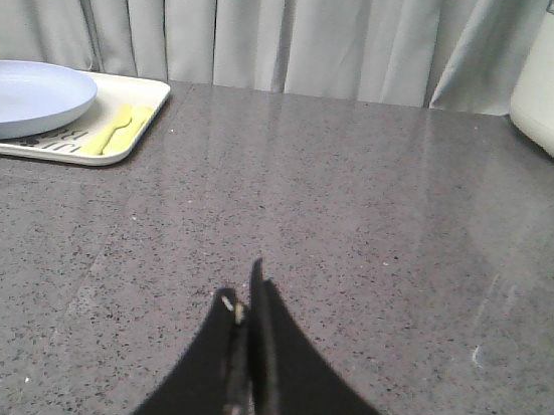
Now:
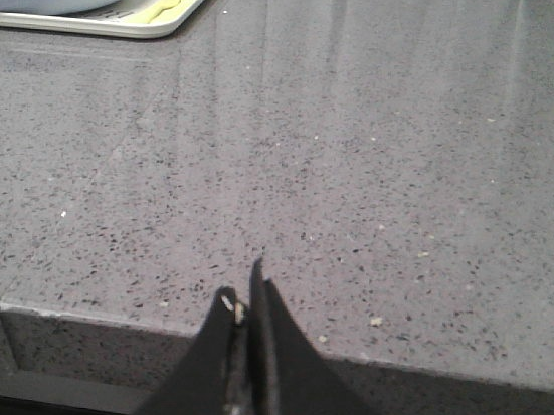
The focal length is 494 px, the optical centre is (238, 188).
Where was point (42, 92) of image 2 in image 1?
[4, 235]
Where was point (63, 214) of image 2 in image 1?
[26, 380]
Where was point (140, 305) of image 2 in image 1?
out of view
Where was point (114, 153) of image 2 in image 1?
[69, 307]
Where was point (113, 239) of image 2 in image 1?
[69, 407]
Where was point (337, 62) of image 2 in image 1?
[266, 194]
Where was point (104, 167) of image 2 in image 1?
[60, 324]
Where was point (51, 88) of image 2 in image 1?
[12, 229]
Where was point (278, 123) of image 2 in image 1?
[213, 268]
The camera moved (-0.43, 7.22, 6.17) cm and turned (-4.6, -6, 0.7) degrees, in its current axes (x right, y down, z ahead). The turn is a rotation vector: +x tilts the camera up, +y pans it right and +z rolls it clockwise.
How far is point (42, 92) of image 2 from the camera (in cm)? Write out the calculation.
Same point in image 1: (4, 235)
Lens distortion: small
Without the rotation = (4, 235) rotated by (4.6, 6, -0.7) degrees = (66, 196)
Shift in y = 196 - 92 = 104 px
Pixels from centre = 196 - 188 = 8 px
Depth = (focal length * move down - pixels from centre * move ahead) / shift = (494 * 7.22 - 8 * 6.17) / 104 = (3566.68 - 49.36) / 104 = 3517.32 / 104 = 33.8 cm
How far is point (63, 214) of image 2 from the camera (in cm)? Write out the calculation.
Same point in image 1: (26, 380)
Lens distortion: small
Without the rotation = (26, 380) rotated by (4.6, 6, -0.7) degrees = (92, 332)
Shift in y = 332 - 214 = 118 px
Pixels from centre = 332 - 188 = 144 px
Depth = (focal length * move down - pixels from centre * move ahead) / shift = (494 * 7.22 - 144 * 6.17) / 118 = (3566.68 - 888.48) / 118 = 2678.2 / 118 = 22.7 cm
